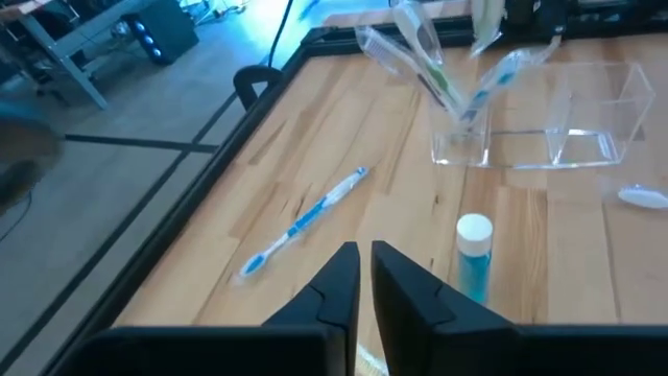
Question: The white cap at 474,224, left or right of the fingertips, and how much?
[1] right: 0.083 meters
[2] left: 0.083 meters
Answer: 1

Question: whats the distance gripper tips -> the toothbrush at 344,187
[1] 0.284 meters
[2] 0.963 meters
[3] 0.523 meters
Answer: 1

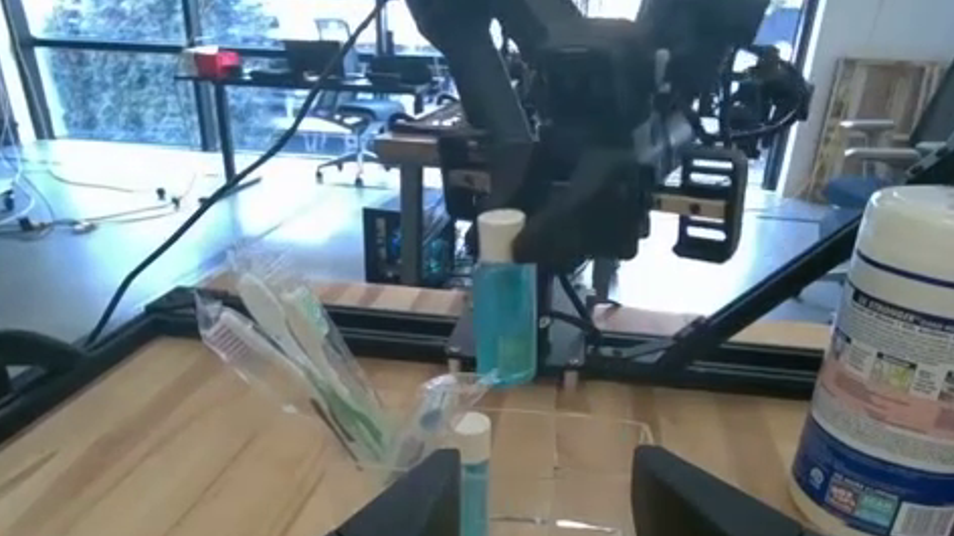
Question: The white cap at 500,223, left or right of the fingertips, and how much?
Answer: Left: 0.008 meters.

